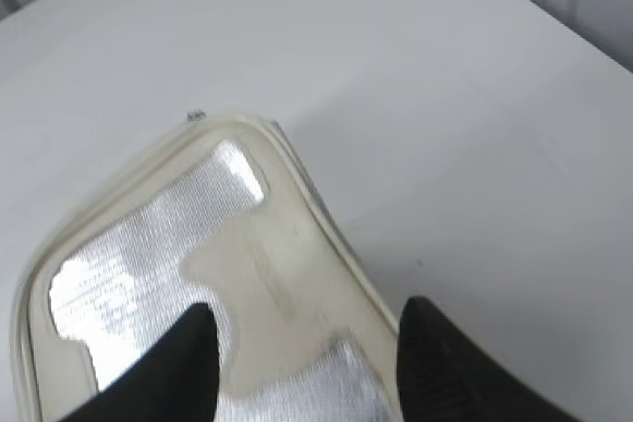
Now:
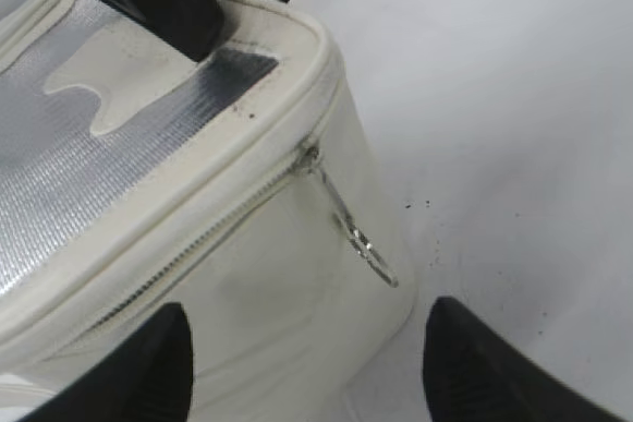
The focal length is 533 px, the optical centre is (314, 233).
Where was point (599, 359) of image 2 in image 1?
out of view
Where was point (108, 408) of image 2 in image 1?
on the gripper
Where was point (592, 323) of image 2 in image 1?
out of view
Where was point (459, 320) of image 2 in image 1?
on the gripper
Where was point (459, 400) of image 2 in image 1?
on the gripper
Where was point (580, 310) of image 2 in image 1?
out of view
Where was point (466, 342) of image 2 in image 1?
on the gripper
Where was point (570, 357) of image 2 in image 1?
out of view
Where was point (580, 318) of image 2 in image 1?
out of view
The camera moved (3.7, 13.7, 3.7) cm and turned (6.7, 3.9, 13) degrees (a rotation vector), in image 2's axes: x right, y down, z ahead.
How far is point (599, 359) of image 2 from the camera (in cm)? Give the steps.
Match in image 1: out of view, so can't triangulate
Depth by eye ≈ 21.2 cm
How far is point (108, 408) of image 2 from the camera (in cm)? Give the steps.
Match in image 1: it moves with the camera, so can't triangulate
Depth by eye ≈ 7.9 cm
